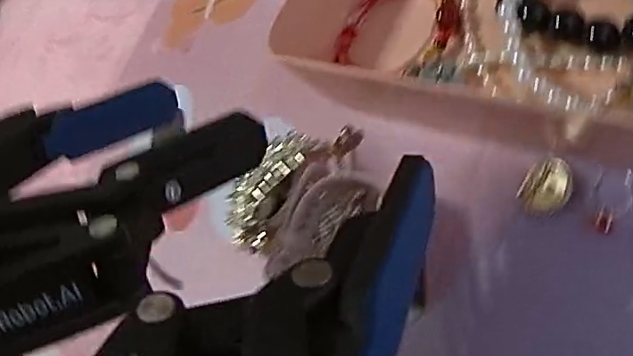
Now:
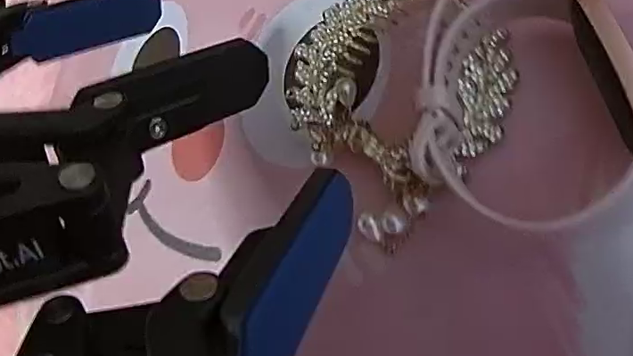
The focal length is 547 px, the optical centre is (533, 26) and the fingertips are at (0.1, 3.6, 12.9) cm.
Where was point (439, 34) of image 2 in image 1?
[299, 196]
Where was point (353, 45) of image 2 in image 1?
[269, 181]
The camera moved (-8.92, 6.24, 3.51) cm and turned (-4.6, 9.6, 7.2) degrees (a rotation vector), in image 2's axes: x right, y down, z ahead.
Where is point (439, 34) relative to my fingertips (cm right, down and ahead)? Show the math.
Match in image 1: (299, 196)
Lens distortion: too large to triangulate
Depth by eye ≈ 14.8 cm
Right of the camera = (x - centre x) * depth / focal length = (439 - 533) * 14.8 / 547 = -2.5 cm
Down from the camera = (y - centre y) * depth / focal length = (34 - 26) * 14.8 / 547 = 0.2 cm
Offset = (right, down, depth) - fingertips = (-2.5, 0.2, 14.8) - (0.1, 3.6, 12.9) = (-2.6, -3.4, 1.9) cm
Between the fingers? no
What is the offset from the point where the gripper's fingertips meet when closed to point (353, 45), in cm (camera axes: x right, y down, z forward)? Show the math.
Match in image 1: (269, 181)
Lens distortion: too large to triangulate
Depth by eye ≈ 16.7 cm
Right of the camera ≈ -5.7 cm
Down from the camera ≈ 0.6 cm
Offset = (right, down, depth) - fingertips = (-5.7, 0.6, 16.7) - (0.1, 3.6, 12.9) = (-5.8, -3.0, 3.8) cm
Between the fingers? no
